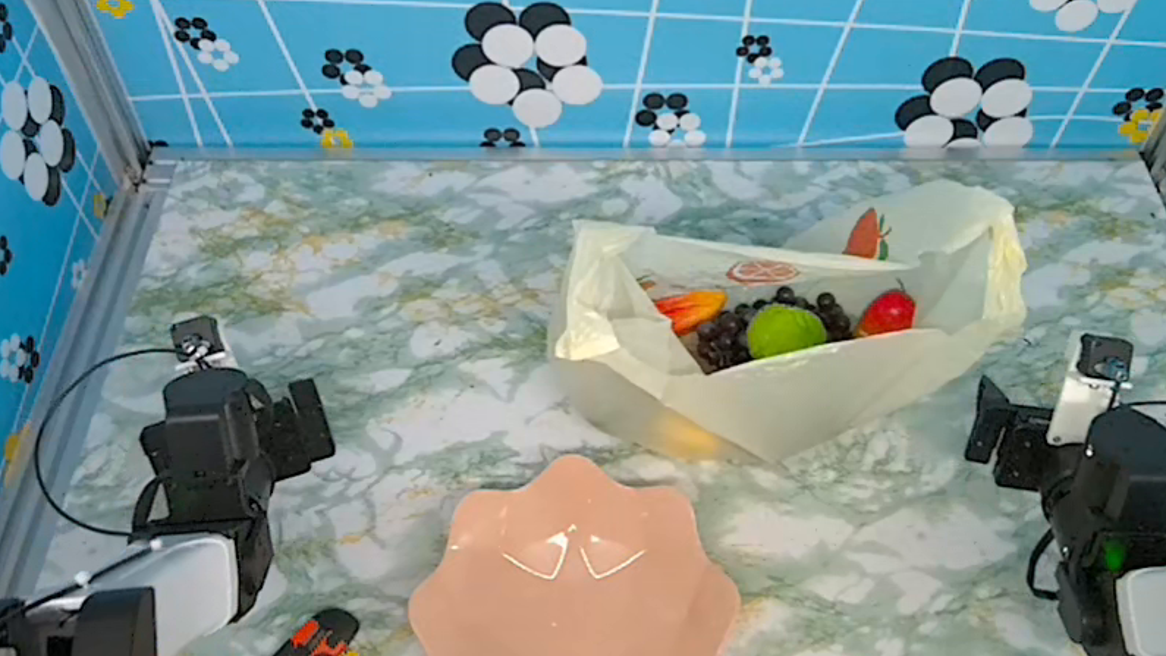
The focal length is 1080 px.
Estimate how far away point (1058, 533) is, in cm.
79.6
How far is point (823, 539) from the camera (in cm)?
94.0
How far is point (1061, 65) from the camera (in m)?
1.181
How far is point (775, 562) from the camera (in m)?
0.925
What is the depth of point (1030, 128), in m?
1.248
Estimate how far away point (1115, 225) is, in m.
1.162
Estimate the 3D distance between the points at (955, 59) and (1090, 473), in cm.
56.3
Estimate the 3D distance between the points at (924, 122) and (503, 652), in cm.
74.4
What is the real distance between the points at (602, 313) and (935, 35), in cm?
61.7
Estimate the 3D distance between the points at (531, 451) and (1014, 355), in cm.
48.3
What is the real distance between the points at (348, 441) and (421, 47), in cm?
43.1
